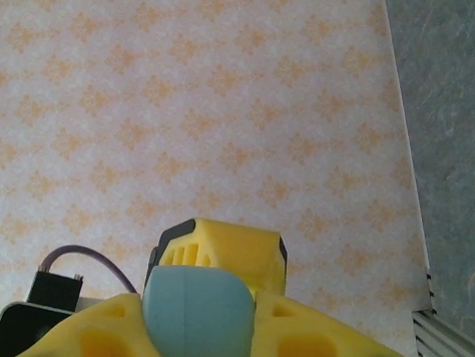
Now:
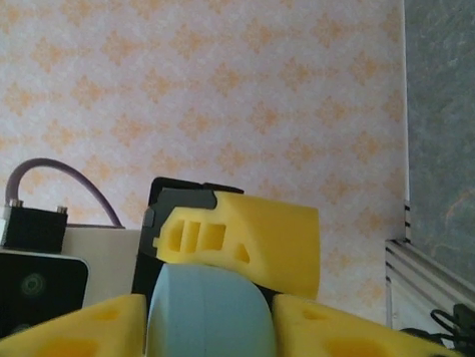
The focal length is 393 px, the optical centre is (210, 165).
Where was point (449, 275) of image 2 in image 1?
out of view
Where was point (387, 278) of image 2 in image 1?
[419, 354]
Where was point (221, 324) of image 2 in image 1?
moved
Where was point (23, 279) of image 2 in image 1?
moved
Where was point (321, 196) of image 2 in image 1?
[338, 267]
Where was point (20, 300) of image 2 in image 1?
moved
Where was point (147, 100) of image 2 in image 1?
[160, 181]
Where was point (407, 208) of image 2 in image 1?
[428, 276]
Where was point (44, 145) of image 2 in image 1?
[63, 229]
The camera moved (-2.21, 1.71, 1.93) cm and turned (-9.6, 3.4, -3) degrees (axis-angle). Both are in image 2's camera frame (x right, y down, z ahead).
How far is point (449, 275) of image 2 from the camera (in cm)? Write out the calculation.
Same point in image 1: out of view, so can't triangulate
Depth ≈ 54.9 cm
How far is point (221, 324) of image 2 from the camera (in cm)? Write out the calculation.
Same point in image 1: it moved, so can't triangulate
Depth ≈ 7.8 cm
